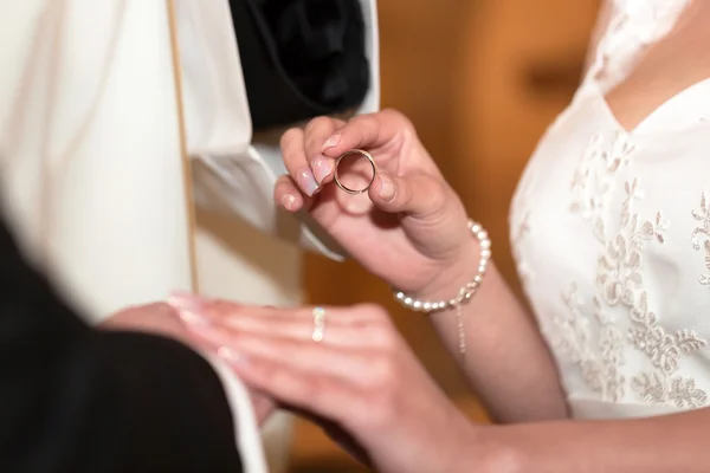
Please tell me the depth of the spot at pixel (110, 378) as seen from the camera. In inches, please. -> 14.0 inches.
Find the distance between the spot at pixel (55, 24) and the gold wedding ring at (350, 154). In inches, please. -> 6.1 inches.
Could you work out the distance between the spot at pixel (110, 378) and the spot at pixel (94, 46) in inches? -> 10.1 inches.
Is it more than 39 inches from the camera to the gold wedding ring at (350, 154)? -> No.
The spot at pixel (94, 46) is how far from the camera in inches? -> 22.3 inches.
Camera distance of the spot at pixel (55, 24) in inches? -> 21.6 inches.
What's the camera's distance to the spot at pixel (116, 231) in inches? -> 23.5 inches.
